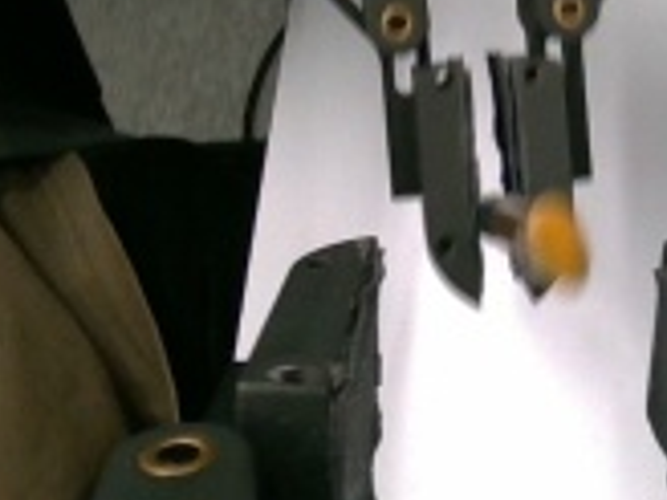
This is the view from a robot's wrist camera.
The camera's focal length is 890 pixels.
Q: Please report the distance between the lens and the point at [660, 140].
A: 27.1 cm
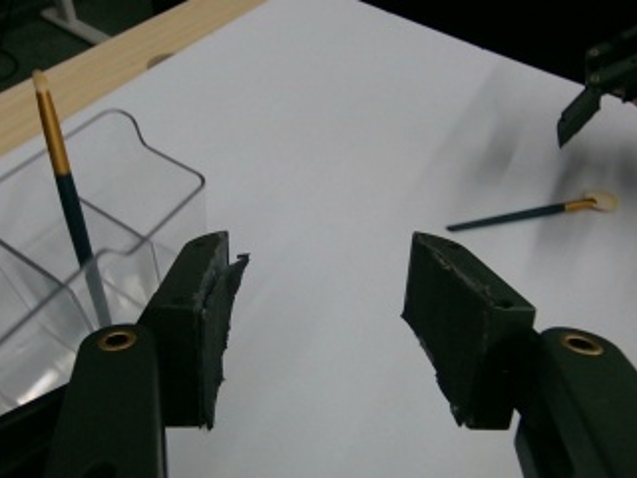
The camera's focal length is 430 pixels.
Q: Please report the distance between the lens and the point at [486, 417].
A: 7.9 cm
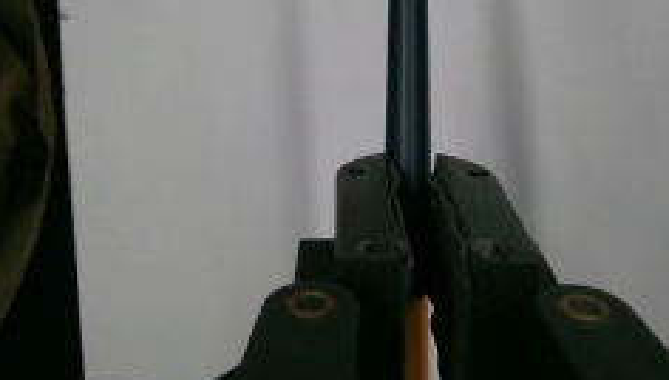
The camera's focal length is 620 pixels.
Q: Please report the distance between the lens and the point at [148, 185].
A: 19.3 cm
